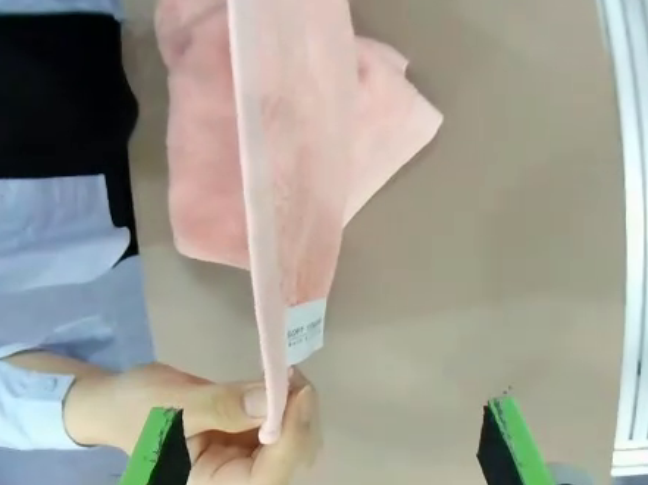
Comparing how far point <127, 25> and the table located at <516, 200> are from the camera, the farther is point <127, 25>.
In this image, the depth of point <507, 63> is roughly 0.526 metres.
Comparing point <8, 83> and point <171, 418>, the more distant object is point <8, 83>.
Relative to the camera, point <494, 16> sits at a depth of 0.523 metres.
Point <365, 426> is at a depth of 0.623 metres.
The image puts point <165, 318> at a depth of 0.688 metres.
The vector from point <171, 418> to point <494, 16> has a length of 0.539 metres.
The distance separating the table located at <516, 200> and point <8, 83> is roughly 0.567 metres.
